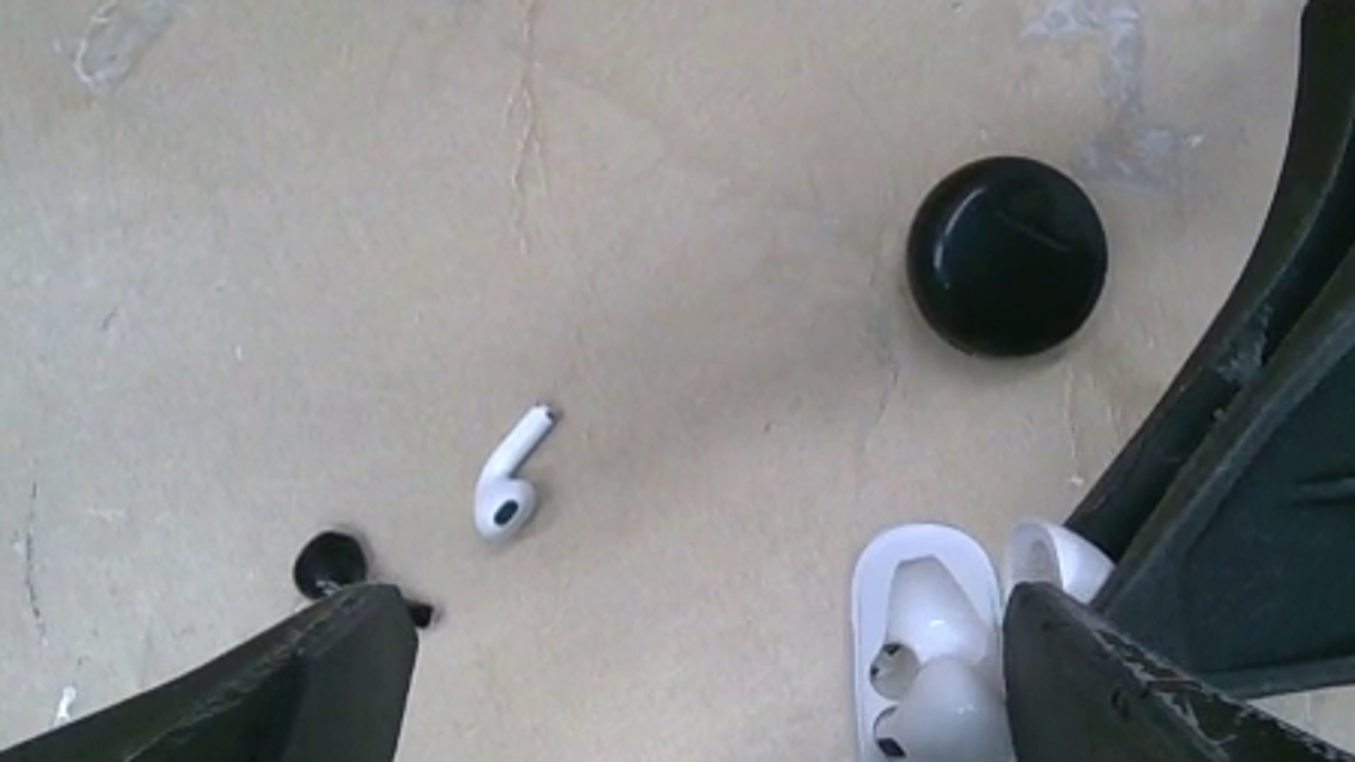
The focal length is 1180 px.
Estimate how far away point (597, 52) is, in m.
0.283
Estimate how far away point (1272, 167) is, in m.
0.310
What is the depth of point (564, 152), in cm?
28.1
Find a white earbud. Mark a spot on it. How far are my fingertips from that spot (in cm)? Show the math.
Where the fingertips would meet: at (697, 611), depth ≈ 14.8 cm
White earbud: at (501, 501), depth ≈ 26.3 cm
Forward = object depth - fingertip depth = 26.3 - 14.8 = 11.5 cm
Right of the fingertips ≈ -5.0 cm
Down from the fingertips ≈ -0.5 cm
Straight-line distance = sqrt(forward^2 + right^2 + down^2) = sqrt(11.5^2 + (-5.0)^2 + (-0.5)^2) = 12.5 cm
